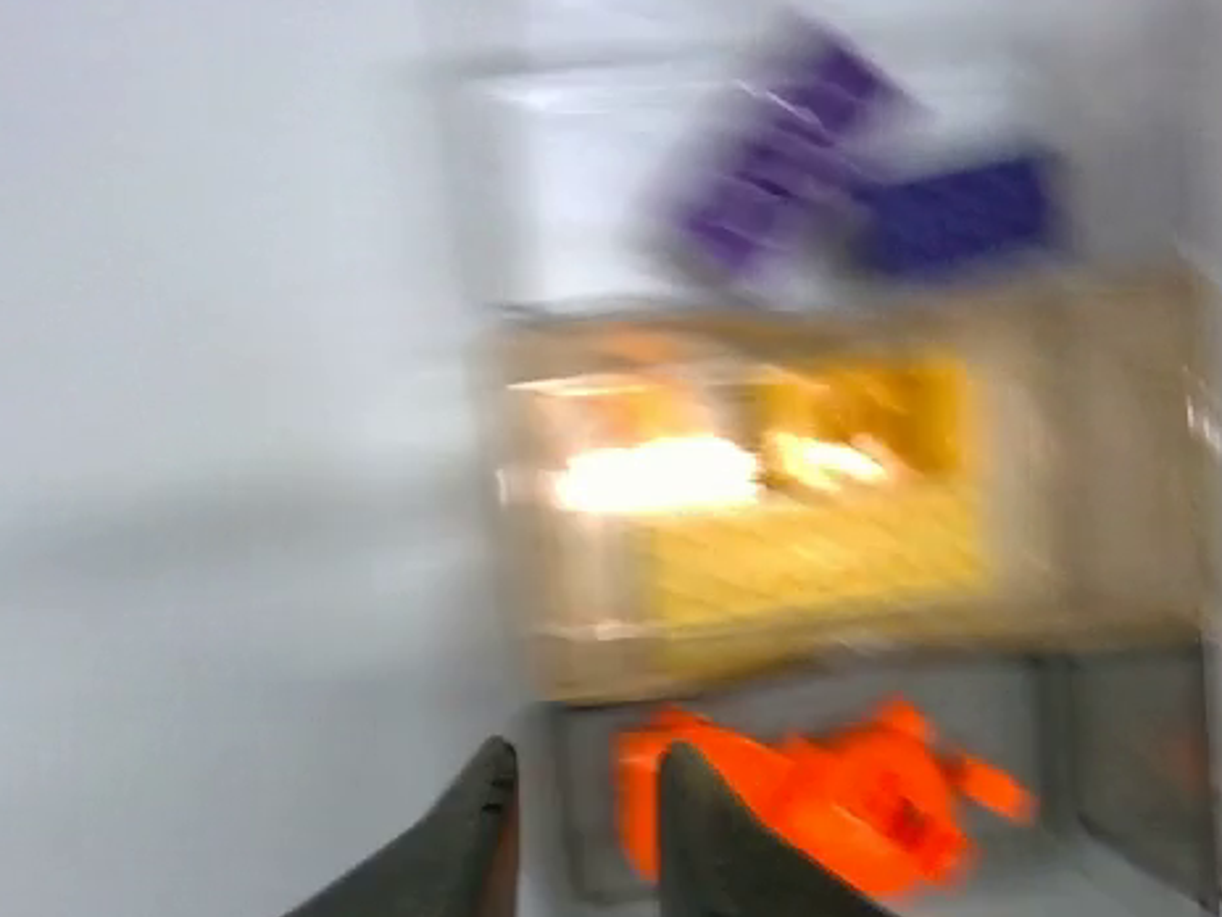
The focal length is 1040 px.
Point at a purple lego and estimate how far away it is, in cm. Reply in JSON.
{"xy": [941, 225], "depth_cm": 25.7}
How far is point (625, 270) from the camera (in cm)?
27.9
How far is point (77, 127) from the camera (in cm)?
26.5
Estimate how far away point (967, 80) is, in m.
0.281
